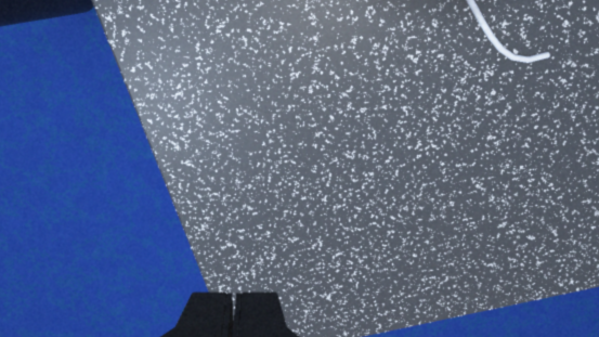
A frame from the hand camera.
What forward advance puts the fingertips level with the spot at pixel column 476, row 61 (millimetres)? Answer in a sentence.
Counting only the direction the gripper points, the spot at pixel column 476, row 61 is ahead of the jaw tips by 225mm.
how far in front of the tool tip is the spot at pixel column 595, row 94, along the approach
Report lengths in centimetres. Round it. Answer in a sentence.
Projected onto the approach axis, the distance from the fingertips to the spot at pixel column 595, row 94 comes to 22cm.
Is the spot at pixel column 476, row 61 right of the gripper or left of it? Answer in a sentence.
From the hand's current position, the spot at pixel column 476, row 61 is to the right.
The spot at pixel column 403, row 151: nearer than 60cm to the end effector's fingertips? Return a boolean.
true
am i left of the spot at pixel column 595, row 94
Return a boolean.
true
